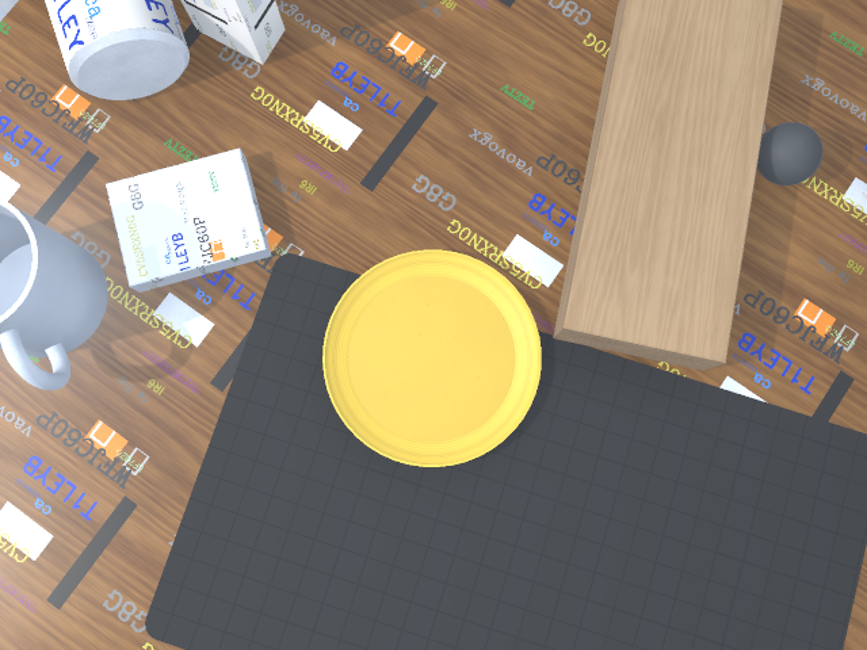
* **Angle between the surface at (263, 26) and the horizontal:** 90°
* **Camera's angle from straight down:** 9°
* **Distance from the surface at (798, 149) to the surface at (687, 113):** 72 mm
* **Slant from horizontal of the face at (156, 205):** 0°
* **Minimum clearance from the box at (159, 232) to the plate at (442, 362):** 56 mm
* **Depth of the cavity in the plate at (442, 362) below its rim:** 8 mm
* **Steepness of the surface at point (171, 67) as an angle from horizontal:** 90°
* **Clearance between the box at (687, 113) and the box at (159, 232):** 189 mm
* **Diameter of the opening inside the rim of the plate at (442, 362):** 134 mm
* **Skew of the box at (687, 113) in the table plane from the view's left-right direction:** 78°
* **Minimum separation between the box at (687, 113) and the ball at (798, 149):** 6 mm
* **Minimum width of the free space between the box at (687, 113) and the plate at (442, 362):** 10 mm
